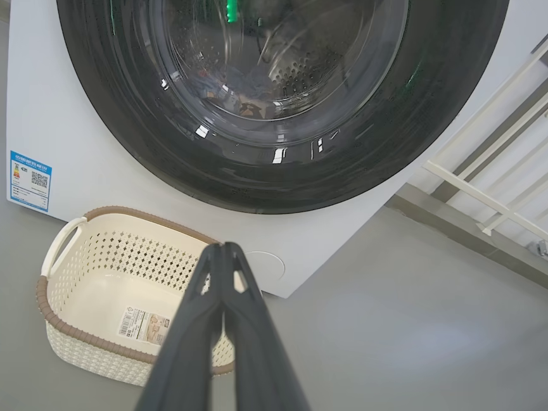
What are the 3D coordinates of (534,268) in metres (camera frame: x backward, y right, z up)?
(-1.662, 1.272, -0.310)

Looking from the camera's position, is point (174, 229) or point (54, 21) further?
point (174, 229)

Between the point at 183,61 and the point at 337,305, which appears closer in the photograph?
the point at 183,61

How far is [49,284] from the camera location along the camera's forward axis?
331 millimetres

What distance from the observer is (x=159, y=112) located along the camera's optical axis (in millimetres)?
374

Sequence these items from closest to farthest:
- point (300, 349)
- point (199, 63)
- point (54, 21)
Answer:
point (54, 21) → point (199, 63) → point (300, 349)

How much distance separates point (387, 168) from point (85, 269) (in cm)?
47.5

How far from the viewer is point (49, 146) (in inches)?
16.22

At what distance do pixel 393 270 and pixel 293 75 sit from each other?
0.83 meters

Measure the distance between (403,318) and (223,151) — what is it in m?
0.75

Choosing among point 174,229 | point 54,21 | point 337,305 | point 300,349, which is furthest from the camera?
point 337,305

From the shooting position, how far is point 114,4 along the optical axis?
0.984 ft

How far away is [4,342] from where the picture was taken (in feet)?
1.20

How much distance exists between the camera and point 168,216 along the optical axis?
0.51 metres

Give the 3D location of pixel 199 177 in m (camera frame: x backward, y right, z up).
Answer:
(-0.418, -0.103, 0.038)

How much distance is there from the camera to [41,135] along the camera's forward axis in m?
0.40

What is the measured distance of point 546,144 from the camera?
1.40 meters

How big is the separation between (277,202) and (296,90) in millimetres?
159

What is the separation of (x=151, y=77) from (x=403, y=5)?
11.69 inches

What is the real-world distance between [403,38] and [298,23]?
12.3cm

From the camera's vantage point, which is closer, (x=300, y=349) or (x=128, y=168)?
(x=128, y=168)

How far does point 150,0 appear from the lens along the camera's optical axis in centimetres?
32.5

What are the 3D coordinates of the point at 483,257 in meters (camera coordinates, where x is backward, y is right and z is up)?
(-1.612, 0.995, -0.249)
